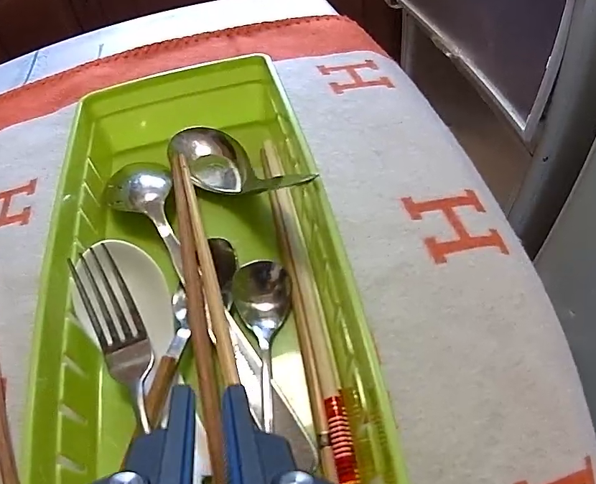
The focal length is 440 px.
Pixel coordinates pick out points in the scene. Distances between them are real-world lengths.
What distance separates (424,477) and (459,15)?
2.701ft

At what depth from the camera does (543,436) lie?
0.497ft

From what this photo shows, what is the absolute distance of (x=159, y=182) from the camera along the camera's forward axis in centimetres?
22.7

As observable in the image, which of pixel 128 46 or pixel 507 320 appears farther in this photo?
pixel 128 46

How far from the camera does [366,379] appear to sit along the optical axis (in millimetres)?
132

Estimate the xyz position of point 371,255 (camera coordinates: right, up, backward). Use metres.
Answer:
(0.036, -0.006, -0.211)

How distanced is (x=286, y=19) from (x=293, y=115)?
0.754 ft

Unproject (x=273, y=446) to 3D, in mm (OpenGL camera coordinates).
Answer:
(-4, -46, -92)

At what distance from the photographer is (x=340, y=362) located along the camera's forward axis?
163 mm

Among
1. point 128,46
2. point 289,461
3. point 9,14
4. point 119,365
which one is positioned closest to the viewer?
point 289,461

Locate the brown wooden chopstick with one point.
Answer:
(197, 307)

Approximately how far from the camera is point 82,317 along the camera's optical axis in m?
0.16

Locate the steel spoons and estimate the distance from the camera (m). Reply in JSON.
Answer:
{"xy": [212, 163], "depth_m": 0.234}

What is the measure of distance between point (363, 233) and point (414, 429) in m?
0.10

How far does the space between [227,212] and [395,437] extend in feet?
0.49

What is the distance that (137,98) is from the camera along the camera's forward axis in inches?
9.73

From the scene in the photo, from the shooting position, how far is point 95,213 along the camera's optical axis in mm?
214

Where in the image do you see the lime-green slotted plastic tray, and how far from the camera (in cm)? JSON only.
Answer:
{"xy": [61, 292], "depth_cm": 15.8}

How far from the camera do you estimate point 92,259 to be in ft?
0.56

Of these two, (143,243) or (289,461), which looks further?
(143,243)
